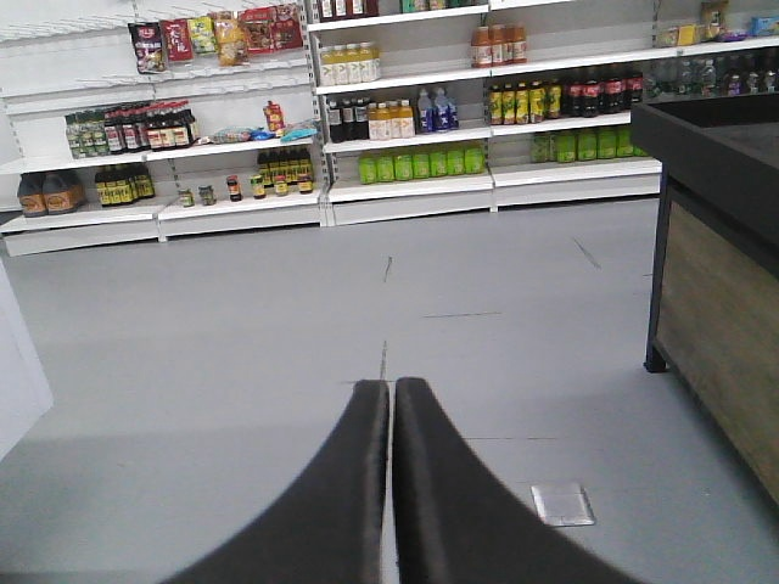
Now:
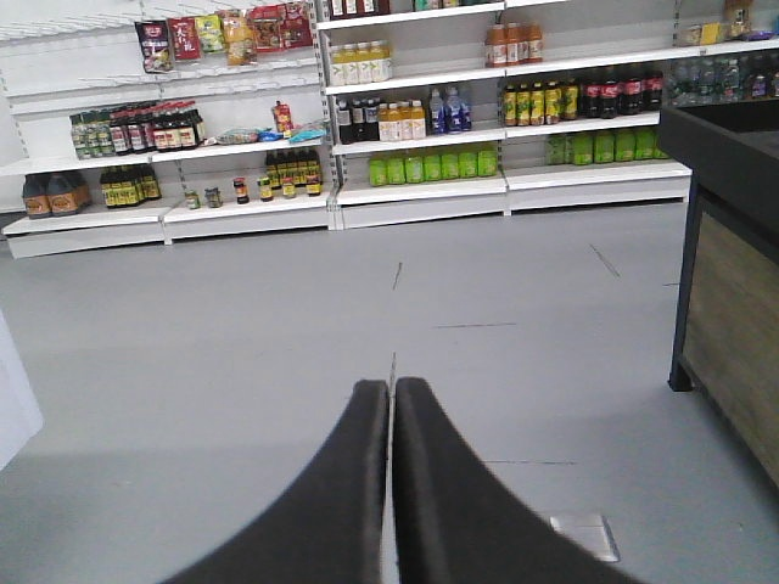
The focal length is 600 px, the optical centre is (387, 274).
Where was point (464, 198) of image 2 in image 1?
[452, 195]
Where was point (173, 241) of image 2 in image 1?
[167, 238]
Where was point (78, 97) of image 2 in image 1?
[73, 98]
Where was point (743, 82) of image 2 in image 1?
[719, 81]
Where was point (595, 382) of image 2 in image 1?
[576, 365]
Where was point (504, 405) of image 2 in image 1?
[490, 387]
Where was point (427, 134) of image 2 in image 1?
[416, 133]
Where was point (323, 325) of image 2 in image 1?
[316, 316]
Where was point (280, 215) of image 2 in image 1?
[273, 213]
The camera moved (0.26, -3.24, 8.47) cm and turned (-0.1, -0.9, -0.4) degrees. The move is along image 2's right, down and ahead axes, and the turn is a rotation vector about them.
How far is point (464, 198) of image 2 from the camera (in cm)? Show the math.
Match in image 1: (452, 195)
Lens distortion: small
Corrected for the turn = (452, 195) rotated by (0.1, 0.9, 0.4) degrees = (462, 194)
Disparity in y = 194 - 198 = -4 px, too small to triangulate
Depth by eye ≈ 307.5 cm
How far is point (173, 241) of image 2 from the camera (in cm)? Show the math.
Match in image 1: (167, 238)
Lens distortion: small
Corrected for the turn = (167, 238) rotated by (0.1, 0.9, 0.4) degrees = (178, 236)
Disparity in x = 178 - 173 = 5 px, too small to triangulate
Depth by eye ≈ 325.6 cm
